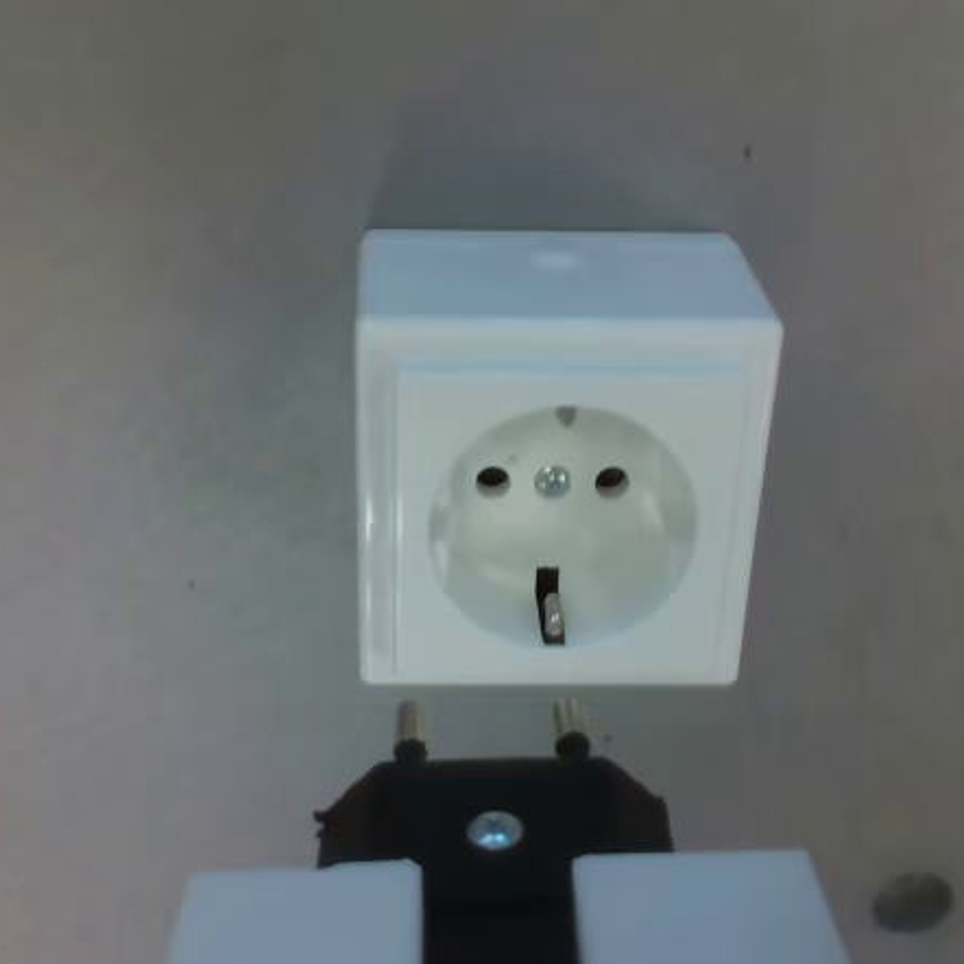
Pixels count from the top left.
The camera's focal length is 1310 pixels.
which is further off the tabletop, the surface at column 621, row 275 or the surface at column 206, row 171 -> surface at column 621, row 275
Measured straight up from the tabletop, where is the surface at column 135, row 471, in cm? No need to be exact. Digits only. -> 0
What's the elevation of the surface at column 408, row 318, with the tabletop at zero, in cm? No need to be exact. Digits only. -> 5
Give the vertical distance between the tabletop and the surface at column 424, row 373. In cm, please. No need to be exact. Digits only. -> 5
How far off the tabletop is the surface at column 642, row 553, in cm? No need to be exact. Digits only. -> 4
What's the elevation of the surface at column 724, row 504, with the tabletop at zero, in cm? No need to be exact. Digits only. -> 5
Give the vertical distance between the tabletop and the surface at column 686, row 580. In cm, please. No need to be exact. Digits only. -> 5
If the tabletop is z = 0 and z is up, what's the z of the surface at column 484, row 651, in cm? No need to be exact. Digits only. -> 5
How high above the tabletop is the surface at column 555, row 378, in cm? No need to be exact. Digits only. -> 5
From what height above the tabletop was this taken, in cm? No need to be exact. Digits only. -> 22
